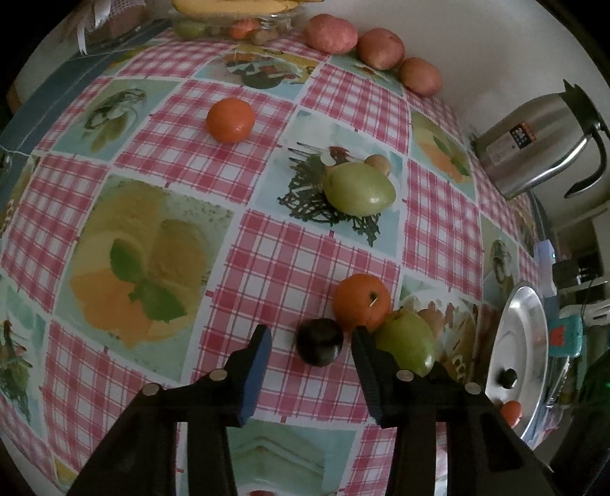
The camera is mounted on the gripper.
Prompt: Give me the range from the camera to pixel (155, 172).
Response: 13.3 cm

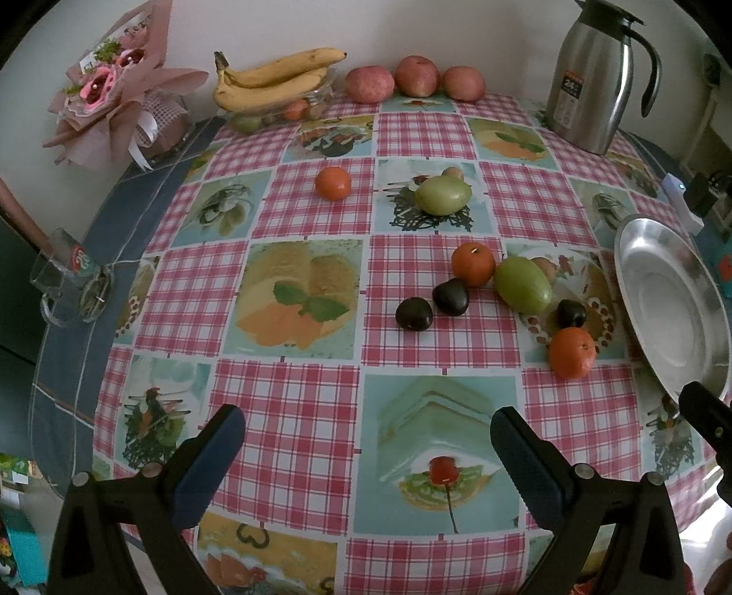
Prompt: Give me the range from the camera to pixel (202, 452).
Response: 6.8 cm

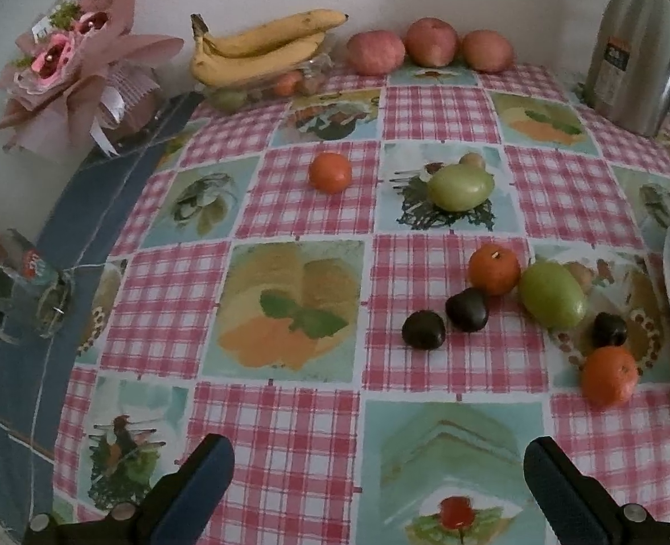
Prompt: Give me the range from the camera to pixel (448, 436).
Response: 18.0 cm

